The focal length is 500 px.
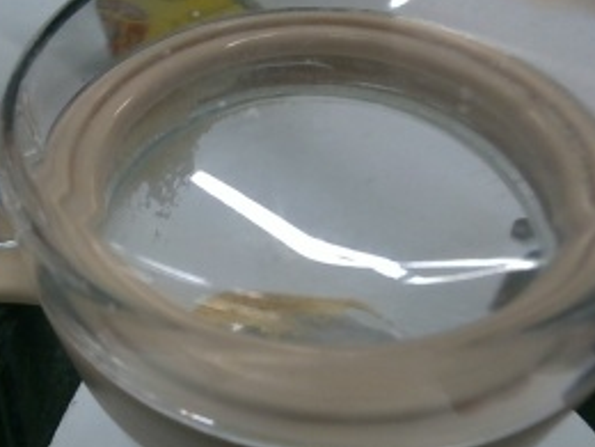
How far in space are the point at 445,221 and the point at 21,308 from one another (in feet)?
0.538

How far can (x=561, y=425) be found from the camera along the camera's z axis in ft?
0.476

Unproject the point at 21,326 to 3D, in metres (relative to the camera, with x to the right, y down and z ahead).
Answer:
(-0.039, 0.015, 0.068)

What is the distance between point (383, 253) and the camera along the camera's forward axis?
19.1 centimetres

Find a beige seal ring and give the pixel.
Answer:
[332, 294]

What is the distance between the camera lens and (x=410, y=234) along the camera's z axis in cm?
19.6

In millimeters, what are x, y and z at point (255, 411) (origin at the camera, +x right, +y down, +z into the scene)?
(-6, 24, 64)

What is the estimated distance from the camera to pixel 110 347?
68 mm

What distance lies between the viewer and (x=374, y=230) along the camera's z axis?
198 millimetres

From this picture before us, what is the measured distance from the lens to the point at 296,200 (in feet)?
0.687

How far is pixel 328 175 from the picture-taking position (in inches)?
8.60

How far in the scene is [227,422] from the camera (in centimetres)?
6.3
